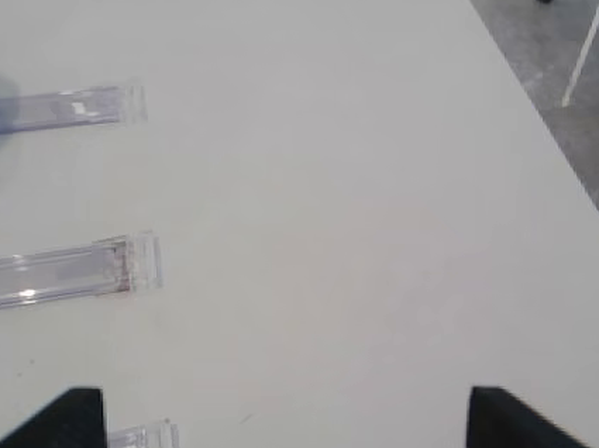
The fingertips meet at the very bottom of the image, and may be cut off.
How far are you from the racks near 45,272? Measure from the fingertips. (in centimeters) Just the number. 31.3
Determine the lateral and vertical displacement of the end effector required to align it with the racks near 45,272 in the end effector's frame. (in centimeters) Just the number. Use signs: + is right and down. [-13.8, 7.0]
